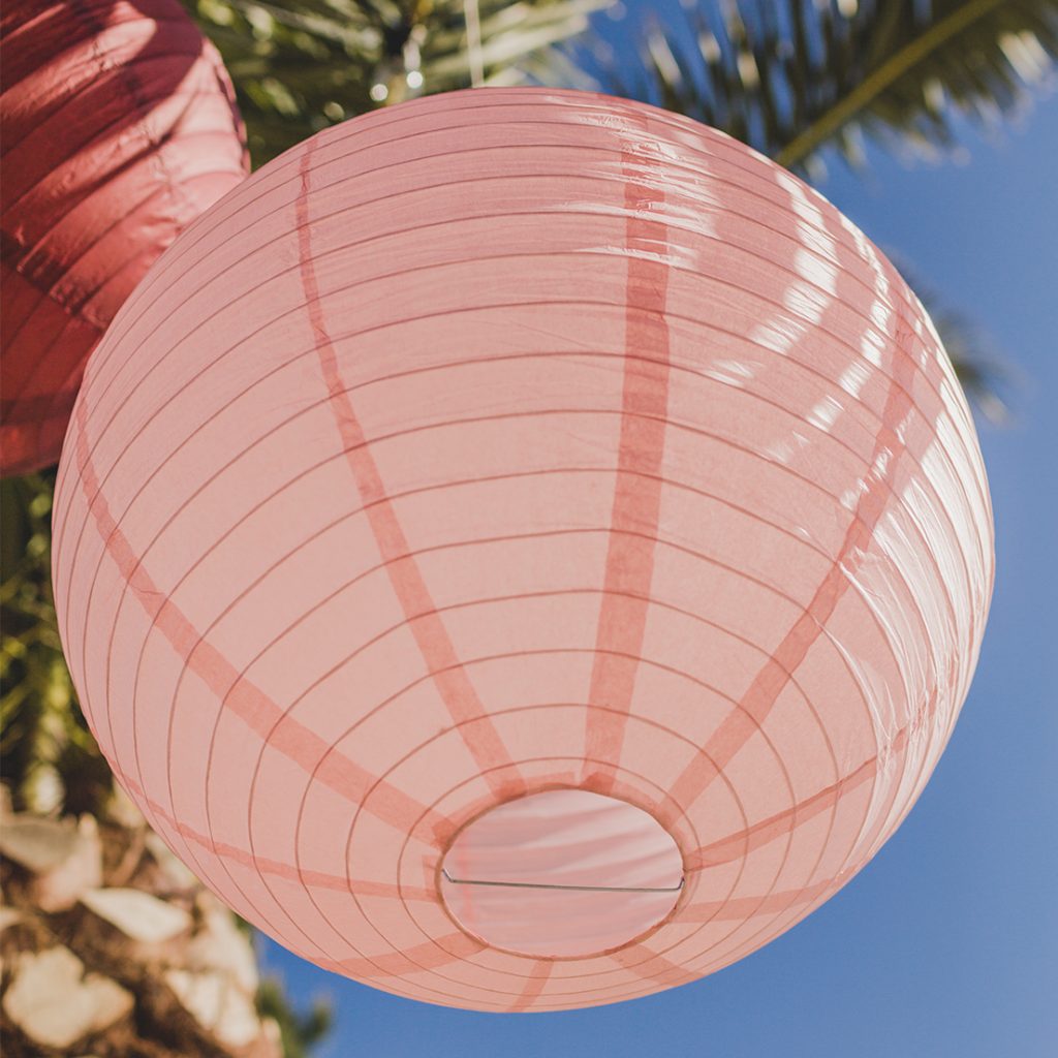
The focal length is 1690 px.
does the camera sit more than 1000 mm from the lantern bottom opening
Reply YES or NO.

NO

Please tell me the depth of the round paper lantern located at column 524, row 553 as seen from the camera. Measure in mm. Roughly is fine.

570

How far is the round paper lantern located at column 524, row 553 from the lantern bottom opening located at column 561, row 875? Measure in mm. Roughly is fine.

202

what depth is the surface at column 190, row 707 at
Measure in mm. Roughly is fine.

617

